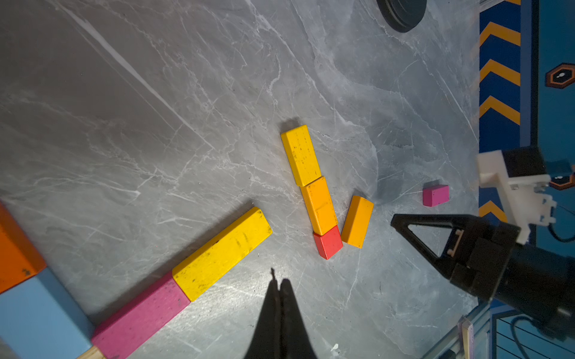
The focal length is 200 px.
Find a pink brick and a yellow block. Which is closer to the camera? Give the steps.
Pink brick: at (128, 328), depth ≈ 15.4 cm
Yellow block: at (204, 267), depth ≈ 17.8 cm
Depths: 15.4 < 17.8
Closer: pink brick
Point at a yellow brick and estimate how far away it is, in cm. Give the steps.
Position in the image: (316, 192)
Opposite edges: (312, 182), (327, 231)
Span in pixels = √((327 − 312)² + (231 − 182)²) = 51 px
Real span ≈ 6.0 cm
Depth = focal length × real span ÷ span in pixels = 200 × 6.0 ÷ 51 = 23.5 cm
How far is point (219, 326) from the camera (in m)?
0.20
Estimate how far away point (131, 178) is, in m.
0.16
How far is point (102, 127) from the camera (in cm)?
15.3
